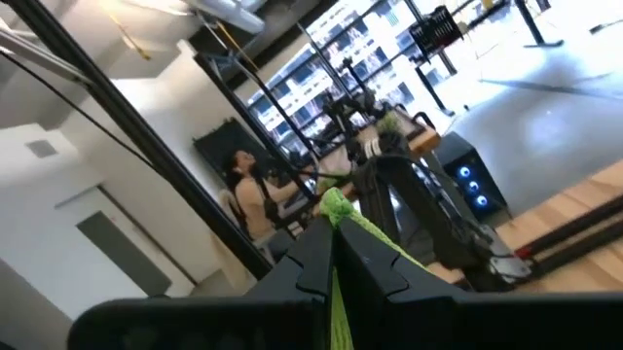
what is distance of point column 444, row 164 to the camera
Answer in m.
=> 2.019
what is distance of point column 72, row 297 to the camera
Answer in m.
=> 3.431
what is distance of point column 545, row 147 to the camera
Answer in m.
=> 2.374
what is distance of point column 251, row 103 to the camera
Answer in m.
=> 4.316
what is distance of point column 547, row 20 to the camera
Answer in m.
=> 3.780
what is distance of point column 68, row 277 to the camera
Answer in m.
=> 3.509
